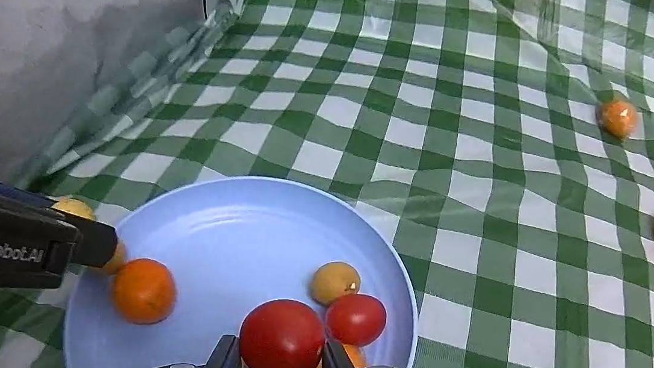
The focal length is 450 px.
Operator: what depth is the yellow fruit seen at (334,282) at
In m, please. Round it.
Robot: Approx. 0.25 meters
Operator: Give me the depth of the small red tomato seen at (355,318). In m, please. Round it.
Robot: Approx. 0.24 meters
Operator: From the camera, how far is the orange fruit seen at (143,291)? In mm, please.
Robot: Approx. 244 millimeters
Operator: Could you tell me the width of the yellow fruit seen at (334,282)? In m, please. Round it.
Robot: Approx. 0.02 meters
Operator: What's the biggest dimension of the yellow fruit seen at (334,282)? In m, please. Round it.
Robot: Approx. 0.03 meters
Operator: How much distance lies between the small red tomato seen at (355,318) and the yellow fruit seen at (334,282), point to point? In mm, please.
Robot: Approx. 27 millimeters
